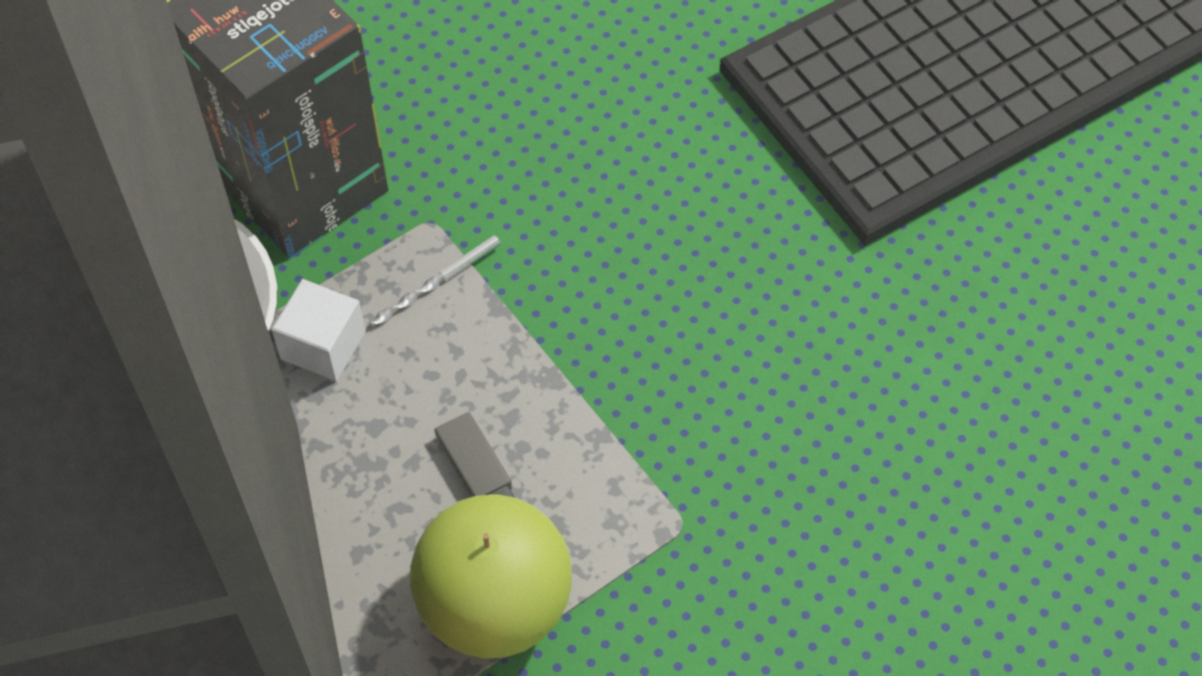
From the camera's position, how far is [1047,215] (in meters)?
0.95

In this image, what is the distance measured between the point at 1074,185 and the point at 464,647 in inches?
15.69

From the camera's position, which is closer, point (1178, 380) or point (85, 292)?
point (85, 292)

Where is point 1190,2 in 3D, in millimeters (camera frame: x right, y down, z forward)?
(313, -178, 1002)

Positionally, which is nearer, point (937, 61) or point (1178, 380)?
point (1178, 380)

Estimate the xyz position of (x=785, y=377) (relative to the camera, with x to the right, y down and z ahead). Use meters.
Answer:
(0.088, 0.019, 0.905)

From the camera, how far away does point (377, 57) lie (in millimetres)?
1002

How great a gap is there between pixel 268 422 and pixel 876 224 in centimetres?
36.6

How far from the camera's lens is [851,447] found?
886mm

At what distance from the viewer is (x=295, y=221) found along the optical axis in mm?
918

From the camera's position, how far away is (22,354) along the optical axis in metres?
0.61

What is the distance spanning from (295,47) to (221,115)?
0.198ft

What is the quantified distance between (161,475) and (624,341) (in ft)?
1.19

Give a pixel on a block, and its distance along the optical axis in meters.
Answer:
[318,330], 0.881 meters

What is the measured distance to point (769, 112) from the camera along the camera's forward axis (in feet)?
3.17

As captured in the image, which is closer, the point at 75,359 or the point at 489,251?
the point at 75,359

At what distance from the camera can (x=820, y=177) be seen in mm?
948

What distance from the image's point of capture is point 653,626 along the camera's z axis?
2.762ft
